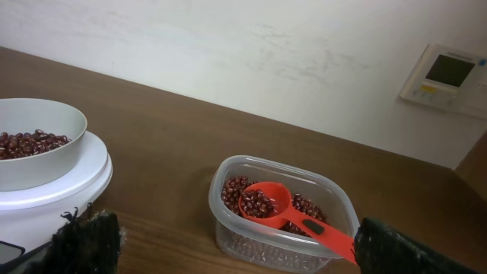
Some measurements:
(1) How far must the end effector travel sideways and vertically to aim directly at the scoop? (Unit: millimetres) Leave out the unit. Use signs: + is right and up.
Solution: [+80, -103]
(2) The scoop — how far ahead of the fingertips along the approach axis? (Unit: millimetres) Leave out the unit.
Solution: 92
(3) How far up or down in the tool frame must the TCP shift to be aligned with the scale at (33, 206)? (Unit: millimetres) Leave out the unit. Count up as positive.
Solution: -87
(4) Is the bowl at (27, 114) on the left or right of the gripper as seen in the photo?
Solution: left
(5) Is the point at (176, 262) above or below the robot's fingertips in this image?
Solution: below
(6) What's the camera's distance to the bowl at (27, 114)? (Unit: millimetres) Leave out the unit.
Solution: 290
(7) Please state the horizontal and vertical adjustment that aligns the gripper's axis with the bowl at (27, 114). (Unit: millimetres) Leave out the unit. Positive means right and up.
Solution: [-255, -26]
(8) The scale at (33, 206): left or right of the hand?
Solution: left
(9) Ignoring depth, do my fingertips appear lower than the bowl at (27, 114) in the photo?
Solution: yes
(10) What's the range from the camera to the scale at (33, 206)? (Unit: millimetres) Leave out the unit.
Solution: 234
